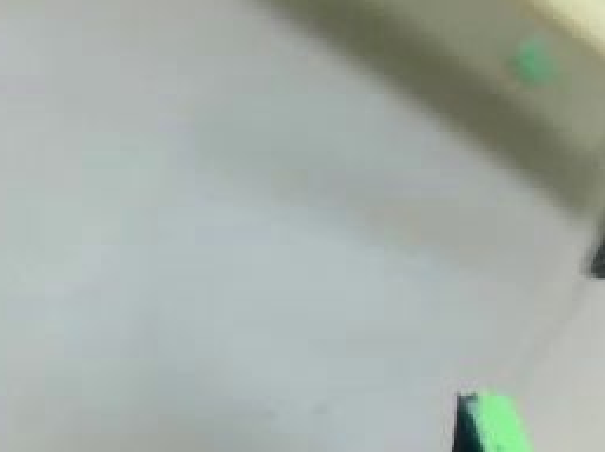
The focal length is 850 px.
point (603, 109) vs point (137, 210), which is further away point (603, 109)
What's the depth of point (366, 413) in this frame? In inches, please. Roughly is fine. Digits only. 16
Work out how far point (173, 220) is from point (351, 22). In inches, please. Roughly is fine. Digits only. 6
What's the depth to point (173, 220)? In inches, please. Roughly is fine. Digits only. 16
Give me the range from the camera to point (540, 318). In inches, please. Roughly is fine. Digits only. 17
How much distance separates the camera from point (351, 22)? In inches, please. Roughly is fine. Digits only. 18
Less than 10 inches between the lens and point (246, 267)? Write 1 for yes and 0 for no. 0
